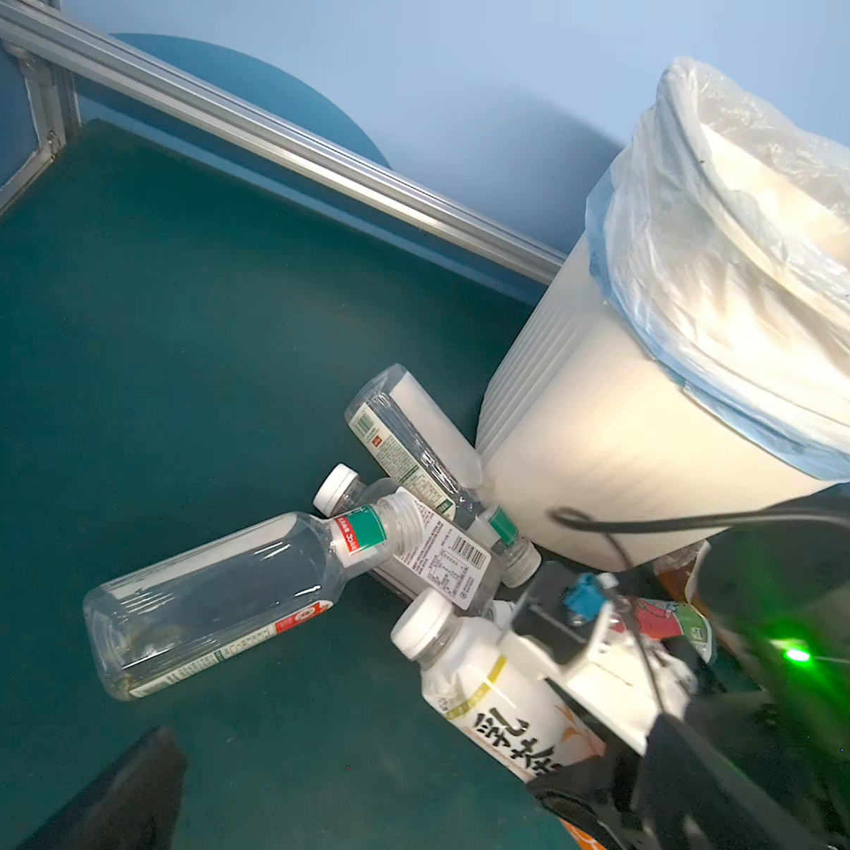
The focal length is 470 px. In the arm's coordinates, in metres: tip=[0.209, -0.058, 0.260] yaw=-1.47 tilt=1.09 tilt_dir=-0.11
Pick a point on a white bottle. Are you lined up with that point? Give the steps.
White bottle: at (496, 703)
Spot straight below the gripper: (247, 788)
Error right in the image ≈ 0.109 m
Error up in the image ≈ 0.033 m
Image right, in the arm's axes = (cos(yaw), sin(yaw)) = (cos(-1.47), sin(-1.47)) = (0.101, -0.995)
Image up, in the arm's axes = (-sin(yaw), cos(yaw)) = (0.995, 0.101)
Move = error right * image right + error up * image up = 0.109 * (0.101, -0.995) + 0.033 * (0.995, 0.101) = (0.044, -0.105) m
New position = tip + move = (0.209, -0.058) + (0.044, -0.105) = (0.253, -0.163) m
Distance to move = sqrt(0.044^2 + (-0.105)^2) = 0.114 m
Lined up (within 0.02 m)? 0.114 >= 0.02, so no
